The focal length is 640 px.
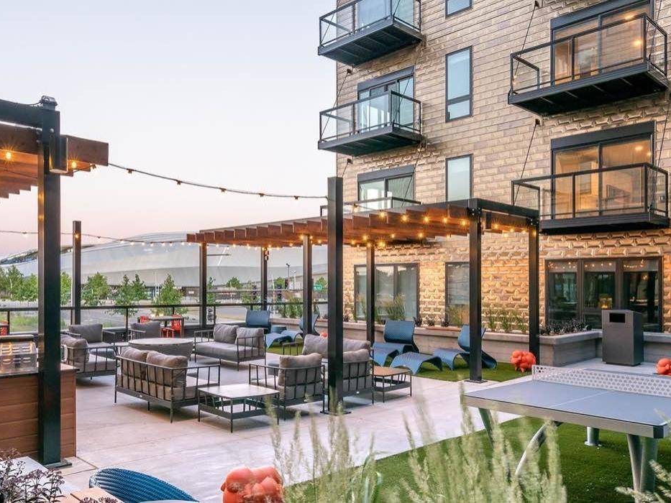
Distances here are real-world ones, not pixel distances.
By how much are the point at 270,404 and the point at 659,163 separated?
42.4 feet

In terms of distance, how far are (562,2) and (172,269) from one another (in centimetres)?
1693

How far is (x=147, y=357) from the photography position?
7087mm

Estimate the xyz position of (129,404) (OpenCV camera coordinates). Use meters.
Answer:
(-2.48, 1.85, 7.43)

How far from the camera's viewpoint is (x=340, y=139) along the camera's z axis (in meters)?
15.5

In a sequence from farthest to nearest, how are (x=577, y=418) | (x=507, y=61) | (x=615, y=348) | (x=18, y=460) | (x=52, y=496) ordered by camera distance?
1. (x=507, y=61)
2. (x=615, y=348)
3. (x=577, y=418)
4. (x=18, y=460)
5. (x=52, y=496)

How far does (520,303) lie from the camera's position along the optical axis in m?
14.0

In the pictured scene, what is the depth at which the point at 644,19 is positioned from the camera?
12.0 m

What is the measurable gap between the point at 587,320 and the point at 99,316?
10774 millimetres

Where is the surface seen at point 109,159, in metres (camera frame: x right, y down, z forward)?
(-2.17, -0.88, 5.87)

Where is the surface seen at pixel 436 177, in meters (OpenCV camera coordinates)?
(2.23, -1.70, 15.30)

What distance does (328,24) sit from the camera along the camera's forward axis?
15946 millimetres

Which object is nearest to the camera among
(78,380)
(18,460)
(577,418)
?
(18,460)

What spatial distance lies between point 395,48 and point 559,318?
7.23 meters

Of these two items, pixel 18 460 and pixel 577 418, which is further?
pixel 577 418

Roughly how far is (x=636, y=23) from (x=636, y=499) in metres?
13.0

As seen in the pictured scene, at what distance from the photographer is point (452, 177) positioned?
49.5 ft

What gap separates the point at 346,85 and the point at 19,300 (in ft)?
33.5

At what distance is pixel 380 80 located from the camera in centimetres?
1632

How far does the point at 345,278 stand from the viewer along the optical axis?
1688cm

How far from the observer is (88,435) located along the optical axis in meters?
5.85

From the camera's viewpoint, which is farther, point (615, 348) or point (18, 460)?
point (615, 348)

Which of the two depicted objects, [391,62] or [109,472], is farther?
[391,62]
